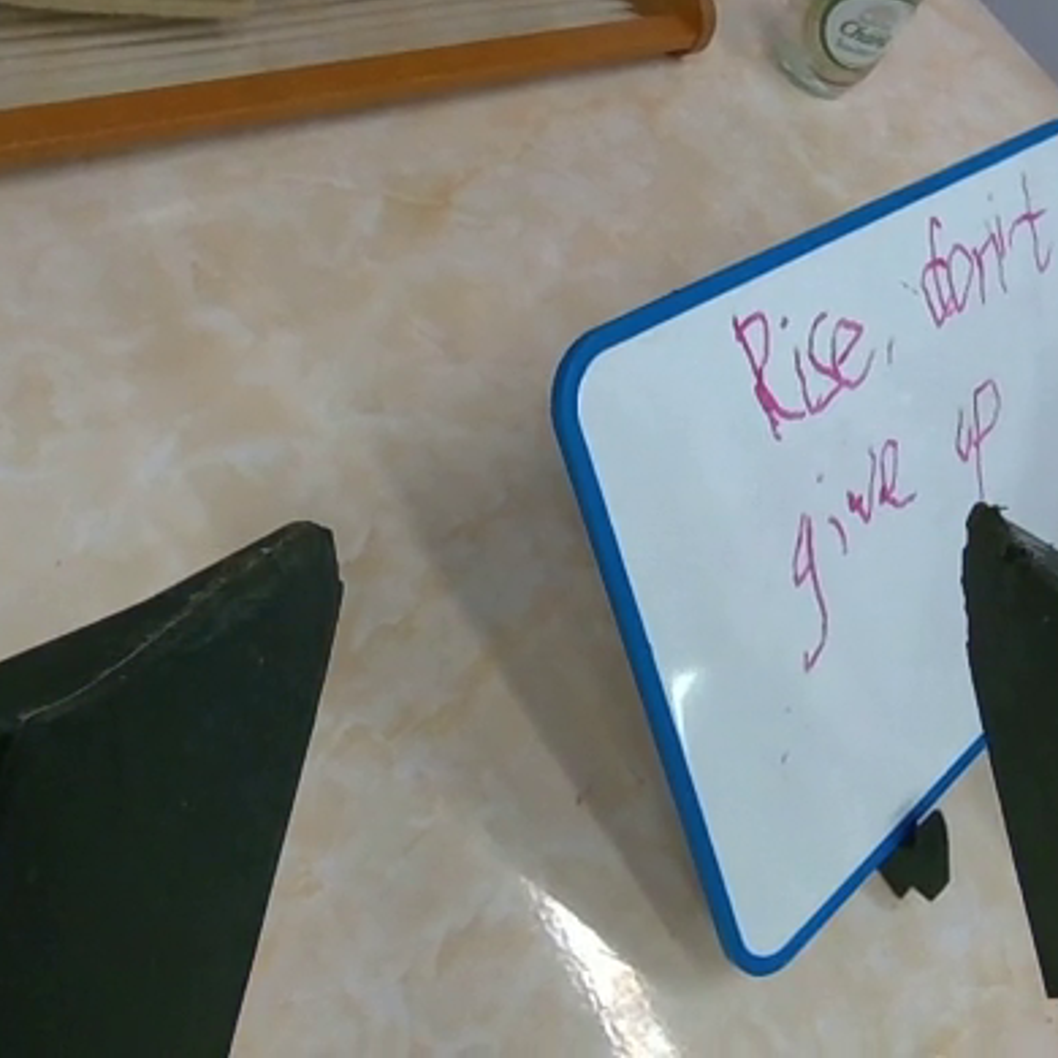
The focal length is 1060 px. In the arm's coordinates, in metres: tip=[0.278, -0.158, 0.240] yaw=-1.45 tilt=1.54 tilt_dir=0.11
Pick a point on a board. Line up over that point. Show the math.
Board: pixel (788, 432)
Going straight down, the gripper lands at: (366, 905)
Offset right in the picture ≈ 0.091 m
Offset up in the picture ≈ 0.121 m
Picture right, in the arm's axes = (cos(yaw), sin(yaw)) = (cos(-1.45), sin(-1.45)) = (0.121, -0.993)
Picture up, in the arm's axes = (-sin(yaw), cos(yaw)) = (0.993, 0.121)
Move = offset right × picture right + offset up × picture up = 0.091 × (0.121, -0.993) + 0.121 × (0.993, 0.121) = (0.131, -0.076) m
Goal = tip + move = (0.278, -0.158) + (0.131, -0.076) = (0.409, -0.234) m
Length of the move = √(0.131² + (-0.076)²) = 0.151 m
Lined up before moving (within 0.02 m)? 0.151 ≥ 0.02, so no
